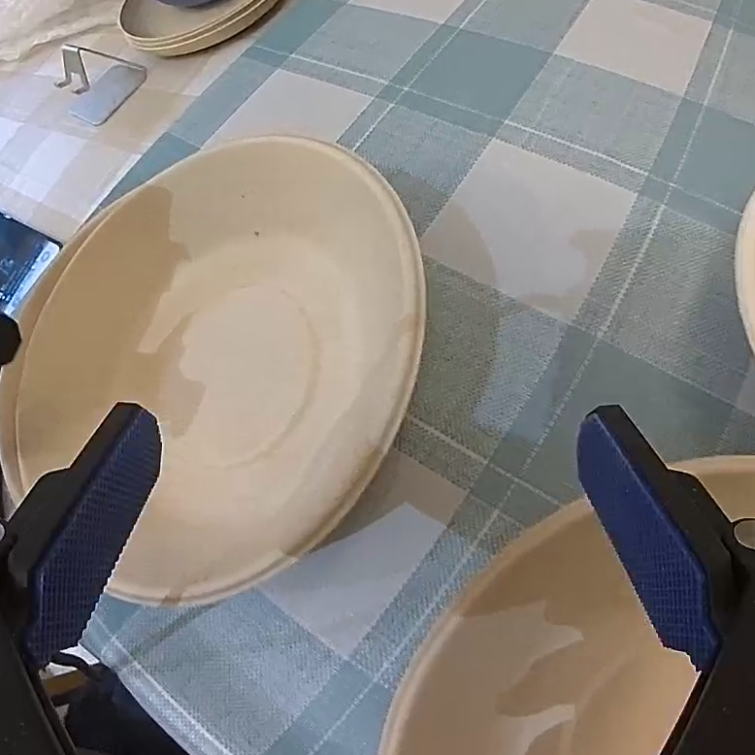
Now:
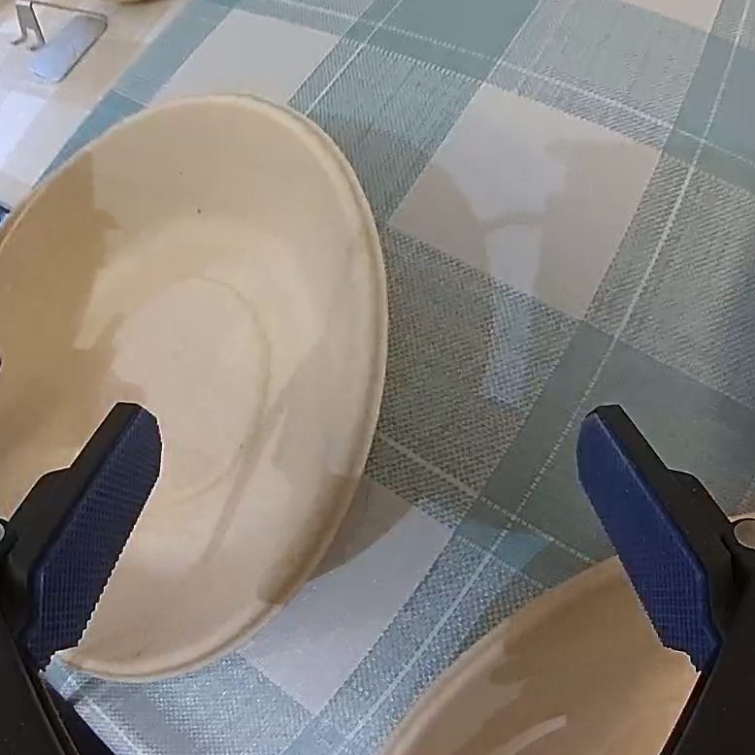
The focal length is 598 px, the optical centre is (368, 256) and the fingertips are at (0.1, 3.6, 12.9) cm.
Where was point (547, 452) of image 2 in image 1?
[544, 427]
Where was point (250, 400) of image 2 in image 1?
[299, 387]
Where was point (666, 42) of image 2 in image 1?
[645, 104]
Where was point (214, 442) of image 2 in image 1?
[265, 420]
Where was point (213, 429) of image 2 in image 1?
[260, 411]
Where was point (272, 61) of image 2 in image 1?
[313, 115]
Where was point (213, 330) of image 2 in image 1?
[270, 330]
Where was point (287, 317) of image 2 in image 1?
[336, 319]
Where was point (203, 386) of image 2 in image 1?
[257, 377]
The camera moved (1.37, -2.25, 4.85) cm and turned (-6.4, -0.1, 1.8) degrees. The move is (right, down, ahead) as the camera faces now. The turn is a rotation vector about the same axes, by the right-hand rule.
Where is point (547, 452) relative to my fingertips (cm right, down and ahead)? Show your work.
Match in image 1: (544, 427)
Lens distortion: significant, but it mostly cancels in the depth
Corrected for the turn = (544, 427) rotated by (6.4, 0.1, -1.8) degrees = (545, 351)
Disparity in y = 351 - 452 = -101 px
Pixels from centre = 351 - 256 = 95 px
Depth = (focal length * move down - pixels from centre * move ahead) / disparity = (598 * (-2.25) - 95 * 4.85) / (-101) = (-1345.5 - 460.75) / (-101) = -1806.25 / (-101) = 17.9 cm
Right of the camera ~ 5.8 cm
Down from the camera ~ 6.3 cm
Offset = (right, down, depth) - fingertips = (5.8, 6.3, 17.9) - (0.1, 3.6, 12.9) = (5.7, 2.7, 5.0) cm
Between the fingers? no
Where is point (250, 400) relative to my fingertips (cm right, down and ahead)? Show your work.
Match in image 1: (299, 387)
Lens distortion: small
Corrected for the turn = (299, 387) rotated by (6.4, 0.1, -1.8) degrees = (304, 320)
Disparity in y = 320 - 400 = -80 px
Pixels from centre = 320 - 256 = 64 px
Depth = (focal length * move down - pixels from centre * move ahead) / disparity = (598 * (-2.25) - 64 * 4.85) / (-80) = (-1345.5 - 310.4) / (-80) = -1655.9 / (-80) = 20.7 cm
Right of the camera ~ -4.2 cm
Down from the camera ~ 5.2 cm
Offset = (right, down, depth) - fingertips = (-4.2, 5.2, 20.7) - (0.1, 3.6, 12.9) = (-4.3, 1.6, 7.8) cm
Between the fingers? no
